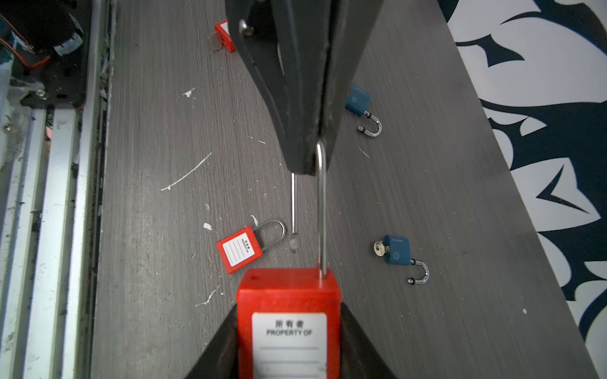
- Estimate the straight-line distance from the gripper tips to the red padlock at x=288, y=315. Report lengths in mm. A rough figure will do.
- Around 20 mm to the red padlock at x=288, y=315.
